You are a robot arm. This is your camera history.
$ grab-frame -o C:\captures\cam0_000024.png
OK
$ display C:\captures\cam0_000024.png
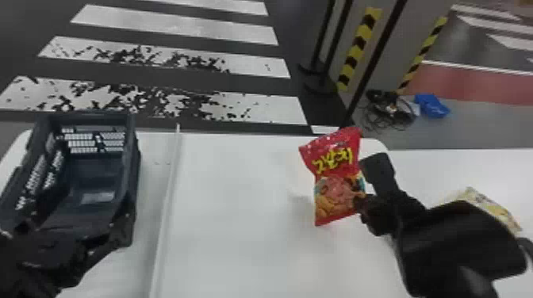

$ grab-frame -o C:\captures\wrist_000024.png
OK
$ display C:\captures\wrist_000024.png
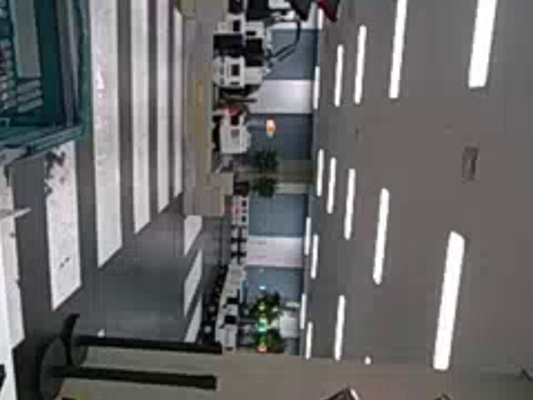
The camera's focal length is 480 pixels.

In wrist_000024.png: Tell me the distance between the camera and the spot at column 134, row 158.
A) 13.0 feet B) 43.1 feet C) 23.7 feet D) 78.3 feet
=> A) 13.0 feet
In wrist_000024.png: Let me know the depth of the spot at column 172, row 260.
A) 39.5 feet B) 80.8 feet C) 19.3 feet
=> C) 19.3 feet
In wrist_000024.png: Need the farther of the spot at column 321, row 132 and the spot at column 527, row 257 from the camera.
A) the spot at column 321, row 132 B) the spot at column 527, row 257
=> A) the spot at column 321, row 132
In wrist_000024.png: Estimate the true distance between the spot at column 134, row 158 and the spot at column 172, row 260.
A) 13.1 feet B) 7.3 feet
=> B) 7.3 feet
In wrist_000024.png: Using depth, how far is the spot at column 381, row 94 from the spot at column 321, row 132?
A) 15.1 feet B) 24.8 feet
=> A) 15.1 feet
